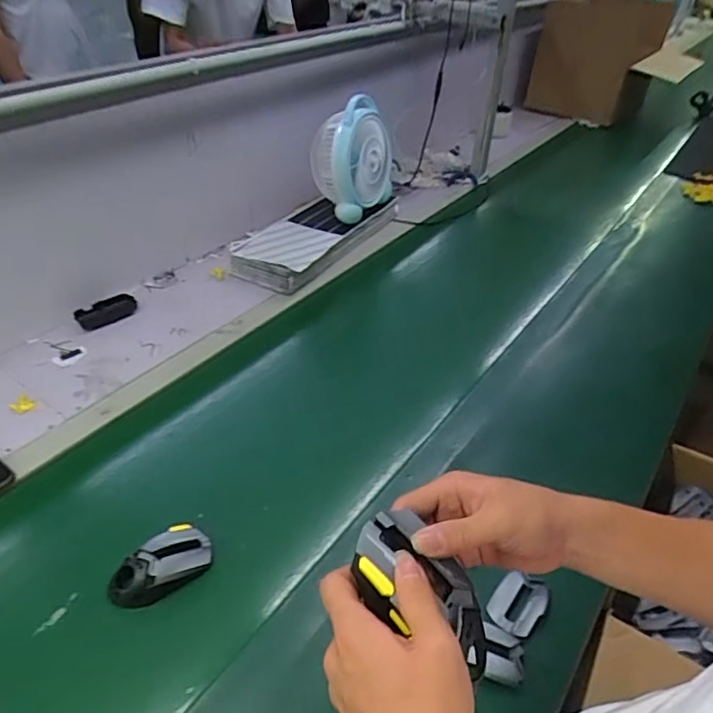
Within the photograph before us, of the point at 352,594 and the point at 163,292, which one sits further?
the point at 163,292

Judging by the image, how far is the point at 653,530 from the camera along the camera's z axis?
0.393m

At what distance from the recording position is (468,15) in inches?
48.37

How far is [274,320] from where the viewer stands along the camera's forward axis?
42.59 inches

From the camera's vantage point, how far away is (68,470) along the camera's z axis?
32.14 inches

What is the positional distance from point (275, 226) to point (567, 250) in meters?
1.145

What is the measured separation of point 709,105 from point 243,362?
2.025 metres

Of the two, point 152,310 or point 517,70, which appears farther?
point 517,70

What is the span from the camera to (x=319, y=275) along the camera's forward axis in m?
1.184

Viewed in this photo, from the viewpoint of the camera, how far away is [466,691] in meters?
0.275

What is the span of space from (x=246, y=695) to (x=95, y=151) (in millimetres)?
932

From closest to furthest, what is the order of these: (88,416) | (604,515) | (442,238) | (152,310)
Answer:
(604,515) < (88,416) < (152,310) < (442,238)

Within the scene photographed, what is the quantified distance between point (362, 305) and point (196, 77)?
571mm

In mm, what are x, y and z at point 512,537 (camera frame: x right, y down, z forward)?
(101, 117, 358)

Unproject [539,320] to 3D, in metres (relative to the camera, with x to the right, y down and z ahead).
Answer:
(0.376, -0.073, 1.140)

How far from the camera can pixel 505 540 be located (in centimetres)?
36.0

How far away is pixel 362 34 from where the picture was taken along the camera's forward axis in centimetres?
131.7

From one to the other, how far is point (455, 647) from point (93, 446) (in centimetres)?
71.4

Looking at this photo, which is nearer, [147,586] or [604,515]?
[604,515]

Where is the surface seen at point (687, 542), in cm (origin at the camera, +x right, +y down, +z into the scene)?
(23.6, 13.2, 39.6)

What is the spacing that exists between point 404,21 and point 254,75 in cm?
54.5

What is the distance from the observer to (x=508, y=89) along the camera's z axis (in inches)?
71.32

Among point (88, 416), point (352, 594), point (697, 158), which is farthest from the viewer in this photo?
point (697, 158)
